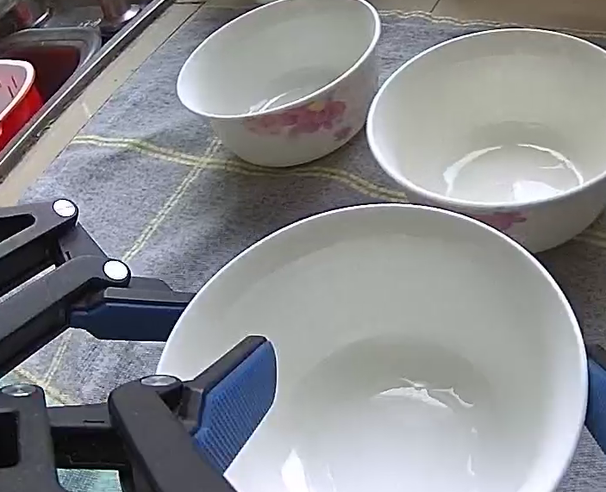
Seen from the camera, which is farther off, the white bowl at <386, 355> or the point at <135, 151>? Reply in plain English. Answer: The point at <135, 151> is more distant.
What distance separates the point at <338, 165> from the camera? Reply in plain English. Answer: It's about 32.0cm away.
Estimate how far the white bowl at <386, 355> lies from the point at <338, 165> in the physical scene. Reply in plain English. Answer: 16.8cm
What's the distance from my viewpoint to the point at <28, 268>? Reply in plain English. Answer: Around 18.2cm.
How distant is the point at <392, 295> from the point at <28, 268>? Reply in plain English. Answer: That's roughly 10.8cm.
